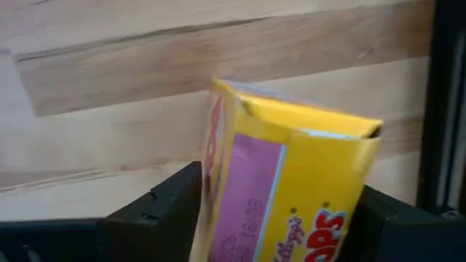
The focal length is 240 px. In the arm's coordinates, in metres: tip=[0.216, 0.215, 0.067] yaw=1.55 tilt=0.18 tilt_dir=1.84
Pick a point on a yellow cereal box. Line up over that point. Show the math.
Yellow cereal box: at (292, 181)
Spot straight below the gripper: (260, 171)
Gap right in the picture ≈ -0.004 m
Gap up in the picture ≈ 0.020 m (as if seen from straight overhead; perspective puts the point's pixel below the landing spot)
Picture right, in the arm's axes = (cos(yaw), sin(yaw)) = (cos(1.55), sin(1.55)) = (0.021, 1.000)
Picture up, in the arm's axes = (-sin(yaw), cos(yaw)) = (-1.000, 0.021)
Move = gap right × picture right + gap up × picture up = -0.004 × (0.021, 1.000) + 0.020 × (-1.000, 0.021) = (-0.020, -0.004) m
Target = tip + move = (0.216, 0.215) + (-0.020, -0.004) = (0.196, 0.211) m
Length of the move = √((-0.020)² + (-0.004)²) = 0.02040 m
Already lined up (within 0.02 m)? 0.02040 ≥ 0.02, so no
